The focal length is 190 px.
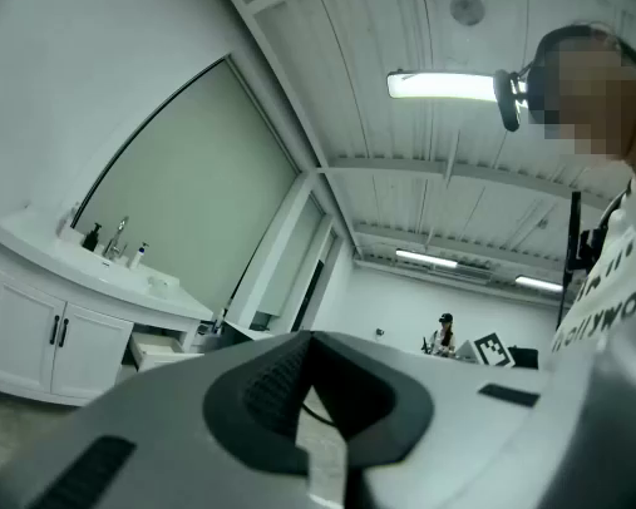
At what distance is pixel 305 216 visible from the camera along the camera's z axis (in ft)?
8.629

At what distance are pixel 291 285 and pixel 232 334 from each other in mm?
1493

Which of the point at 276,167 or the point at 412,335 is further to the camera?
the point at 412,335

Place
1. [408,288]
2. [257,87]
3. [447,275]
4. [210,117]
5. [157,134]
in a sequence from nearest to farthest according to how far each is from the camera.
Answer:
[157,134] → [210,117] → [257,87] → [447,275] → [408,288]

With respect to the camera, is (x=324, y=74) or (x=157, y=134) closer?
(x=157, y=134)

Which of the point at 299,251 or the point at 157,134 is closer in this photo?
the point at 157,134

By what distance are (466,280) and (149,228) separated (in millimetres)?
4810

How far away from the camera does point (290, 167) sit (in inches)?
84.18

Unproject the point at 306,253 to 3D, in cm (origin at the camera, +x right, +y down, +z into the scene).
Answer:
(-17.1, -0.8, 286.1)

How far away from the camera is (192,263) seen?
139.6cm

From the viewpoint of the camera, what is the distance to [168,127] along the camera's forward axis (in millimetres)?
925

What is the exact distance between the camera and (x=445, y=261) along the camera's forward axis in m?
2.859

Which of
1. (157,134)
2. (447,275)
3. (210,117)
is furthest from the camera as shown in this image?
(447,275)

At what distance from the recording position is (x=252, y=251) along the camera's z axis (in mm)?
1973

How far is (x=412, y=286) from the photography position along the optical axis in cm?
397.4

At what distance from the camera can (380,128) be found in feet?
5.330

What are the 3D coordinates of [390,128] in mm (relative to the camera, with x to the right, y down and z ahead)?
(731, -1240, 1584)

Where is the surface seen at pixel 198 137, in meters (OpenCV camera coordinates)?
(-0.910, -0.885, 1.141)

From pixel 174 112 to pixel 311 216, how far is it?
2107mm

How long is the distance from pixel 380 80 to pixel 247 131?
1264mm

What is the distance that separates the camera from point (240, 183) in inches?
63.41

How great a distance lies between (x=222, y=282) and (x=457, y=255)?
388.2cm

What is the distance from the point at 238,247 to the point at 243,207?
401 mm
